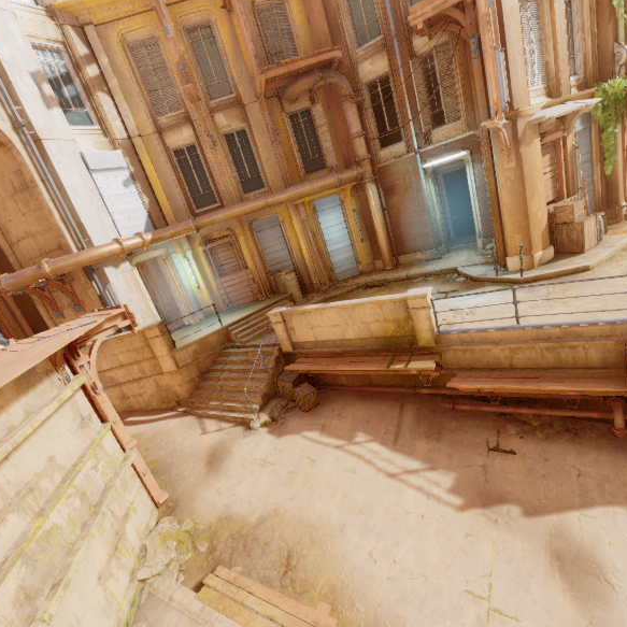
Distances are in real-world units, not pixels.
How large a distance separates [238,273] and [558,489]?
531 inches

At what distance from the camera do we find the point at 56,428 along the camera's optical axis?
641 cm

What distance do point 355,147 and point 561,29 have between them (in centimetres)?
719

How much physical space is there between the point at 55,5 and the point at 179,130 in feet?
16.9

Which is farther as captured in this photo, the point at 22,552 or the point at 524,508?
the point at 524,508

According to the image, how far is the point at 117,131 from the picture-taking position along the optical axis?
44.4 ft

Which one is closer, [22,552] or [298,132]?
[22,552]

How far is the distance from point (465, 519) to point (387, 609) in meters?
2.33

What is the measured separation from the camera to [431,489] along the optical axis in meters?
7.74

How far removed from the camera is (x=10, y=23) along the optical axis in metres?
11.0

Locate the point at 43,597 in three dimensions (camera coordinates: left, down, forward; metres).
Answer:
(3.93, 4.13, 4.96)

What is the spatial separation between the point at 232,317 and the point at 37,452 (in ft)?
30.0

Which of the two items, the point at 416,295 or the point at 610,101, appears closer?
the point at 416,295

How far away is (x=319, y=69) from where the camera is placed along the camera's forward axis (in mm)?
13552

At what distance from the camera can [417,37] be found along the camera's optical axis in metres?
12.8

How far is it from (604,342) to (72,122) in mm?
17539

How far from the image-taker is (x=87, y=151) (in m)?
12.7

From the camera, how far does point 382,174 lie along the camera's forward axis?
15.1 metres

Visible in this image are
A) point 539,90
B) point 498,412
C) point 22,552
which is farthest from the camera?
point 539,90

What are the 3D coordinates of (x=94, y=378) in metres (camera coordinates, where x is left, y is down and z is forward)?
(4.97, 1.46, 7.78)

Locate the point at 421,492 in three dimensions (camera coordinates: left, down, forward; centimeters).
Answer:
(-244, 404, 775)

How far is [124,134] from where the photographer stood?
13.7 meters

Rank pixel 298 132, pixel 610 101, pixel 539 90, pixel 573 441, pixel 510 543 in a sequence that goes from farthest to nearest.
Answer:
pixel 298 132 → pixel 610 101 → pixel 539 90 → pixel 573 441 → pixel 510 543
